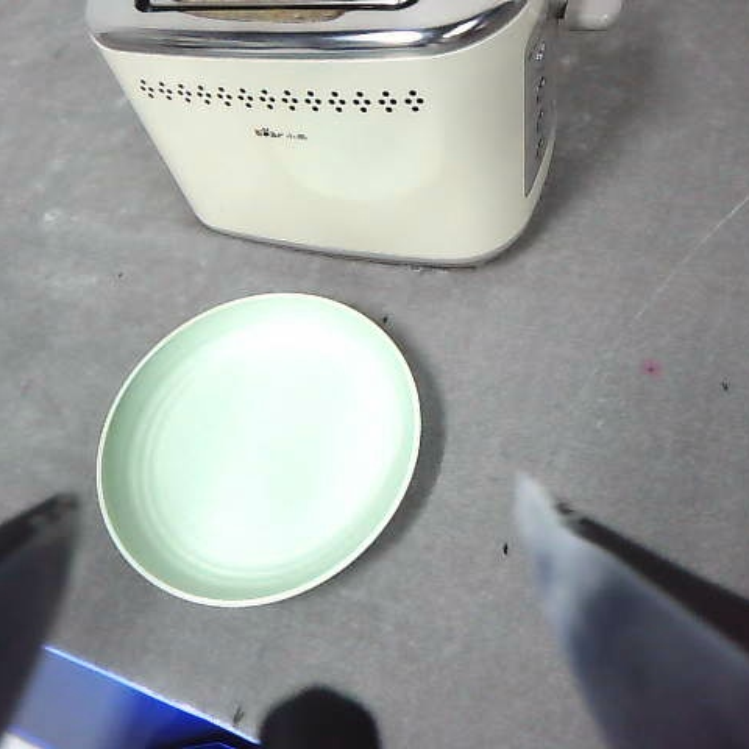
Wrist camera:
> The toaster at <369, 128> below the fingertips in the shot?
No.
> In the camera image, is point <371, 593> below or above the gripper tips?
Point <371, 593> appears below the gripper tips in the camera image.
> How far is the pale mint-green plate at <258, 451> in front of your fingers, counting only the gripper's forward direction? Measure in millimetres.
The fingertips would draw level with the pale mint-green plate at <258, 451> after a forward move of 271 millimetres.
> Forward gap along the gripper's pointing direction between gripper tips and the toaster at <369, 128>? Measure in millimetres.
The axial distance from the jaws to the toaster at <369, 128> is 269 millimetres.
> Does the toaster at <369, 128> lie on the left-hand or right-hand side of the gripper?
The lateral correction needed for the toaster at <369, 128> is to the right.
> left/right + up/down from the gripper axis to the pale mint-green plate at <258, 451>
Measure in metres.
To line the gripper up with the pale mint-green plate at <258, 451> in its own frame, it should move 0.030 metres left and 0.130 metres down.
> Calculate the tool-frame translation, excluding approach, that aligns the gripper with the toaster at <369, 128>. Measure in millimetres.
The in-plane displacement from the gripper axis to the toaster at <369, 128> amounts to 32 millimetres right and 58 millimetres up.
